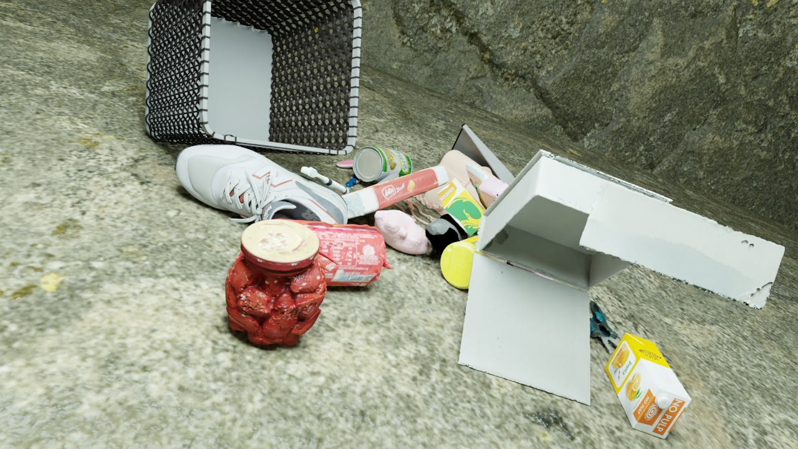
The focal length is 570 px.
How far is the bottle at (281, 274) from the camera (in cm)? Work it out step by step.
Endpoints: (275, 220), (275, 344)
True size ≈ 11.8 cm
Size in pixels = 344 − 220 = 124 px
Distance = focal length × true size / size in pixels = 570 × 11.8 / 124 = 54.2 cm
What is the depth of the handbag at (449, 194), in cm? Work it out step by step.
Endpoints: (472, 154), (434, 210)
True size ≈ 12.1 cm
Size in pixels = √((472 − 434)² + (210 − 154)²) = 68 px
Distance = focal length × true size / size in pixels = 570 × 12.1 / 68 = 101.4 cm
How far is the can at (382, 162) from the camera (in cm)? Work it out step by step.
Endpoints: (352, 164), (412, 164)
True size ≈ 11.3 cm
Size in pixels = 412 − 352 = 60 px
Distance = focal length × true size / size in pixels = 570 × 11.3 / 60 = 107.3 cm
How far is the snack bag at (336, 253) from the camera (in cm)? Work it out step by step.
Endpoints: (268, 220), (376, 229)
True size ≈ 12.6 cm
Size in pixels = √((376 − 268)² + (229 − 220)²) = 108 px
Distance = focal length × true size / size in pixels = 570 × 12.6 / 108 = 66.5 cm
